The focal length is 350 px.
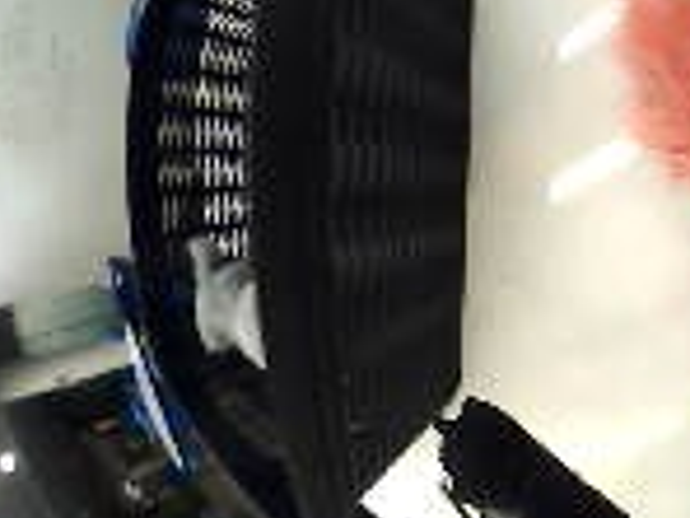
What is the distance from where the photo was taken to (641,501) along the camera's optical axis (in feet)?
0.432

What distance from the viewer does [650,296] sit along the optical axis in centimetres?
12.2

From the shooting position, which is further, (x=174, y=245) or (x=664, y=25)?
(x=174, y=245)

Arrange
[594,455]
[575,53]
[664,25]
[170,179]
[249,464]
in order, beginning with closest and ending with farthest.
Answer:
[664,25] → [575,53] → [594,455] → [249,464] → [170,179]

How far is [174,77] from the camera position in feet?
1.062

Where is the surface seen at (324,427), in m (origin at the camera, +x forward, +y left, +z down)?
(0.136, 0.011, 0.067)

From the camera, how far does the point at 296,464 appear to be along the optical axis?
126 mm

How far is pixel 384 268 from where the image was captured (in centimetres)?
15.1

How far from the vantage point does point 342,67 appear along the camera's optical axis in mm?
117

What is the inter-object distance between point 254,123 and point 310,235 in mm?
40

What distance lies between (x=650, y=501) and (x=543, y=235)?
179mm

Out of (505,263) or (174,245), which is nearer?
(505,263)

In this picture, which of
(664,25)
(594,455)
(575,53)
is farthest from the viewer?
(594,455)

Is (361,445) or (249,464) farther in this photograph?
(249,464)

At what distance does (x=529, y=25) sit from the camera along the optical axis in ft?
0.473

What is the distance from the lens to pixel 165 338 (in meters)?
0.361

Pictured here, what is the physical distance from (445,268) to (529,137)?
8.5 cm

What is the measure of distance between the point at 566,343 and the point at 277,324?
5.84 inches

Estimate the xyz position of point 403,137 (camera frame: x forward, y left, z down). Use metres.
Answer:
(0.146, -0.023, -0.053)

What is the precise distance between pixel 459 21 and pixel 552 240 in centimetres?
13.2

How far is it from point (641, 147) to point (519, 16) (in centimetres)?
9.8

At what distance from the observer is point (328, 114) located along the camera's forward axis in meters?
0.117

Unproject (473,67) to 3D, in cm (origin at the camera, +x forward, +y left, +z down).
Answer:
(17.7, -6.8, -11.2)
